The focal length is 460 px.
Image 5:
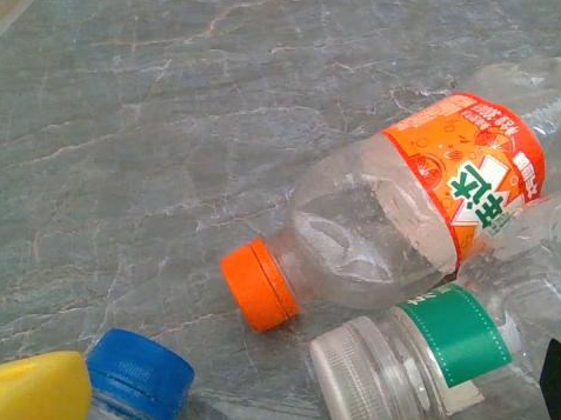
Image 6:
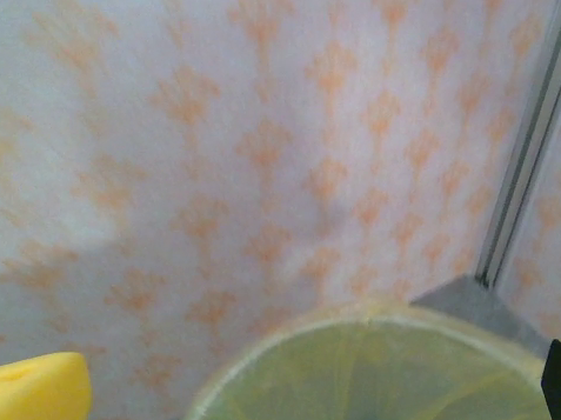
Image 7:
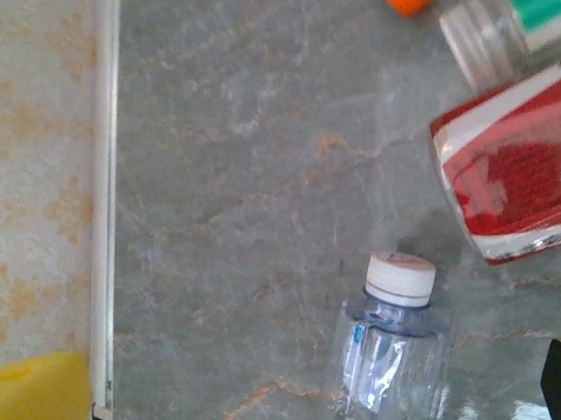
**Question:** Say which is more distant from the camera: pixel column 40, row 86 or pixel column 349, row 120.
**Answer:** Probably pixel column 40, row 86.

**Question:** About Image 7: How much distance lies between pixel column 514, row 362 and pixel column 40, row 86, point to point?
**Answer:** ~39.2 centimeters

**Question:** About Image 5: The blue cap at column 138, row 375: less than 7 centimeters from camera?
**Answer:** No

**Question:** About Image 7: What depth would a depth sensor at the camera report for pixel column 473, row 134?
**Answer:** It's roughly 17.1 centimeters from the lens.

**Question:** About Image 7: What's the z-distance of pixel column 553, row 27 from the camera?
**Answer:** Around 17.4 centimeters.

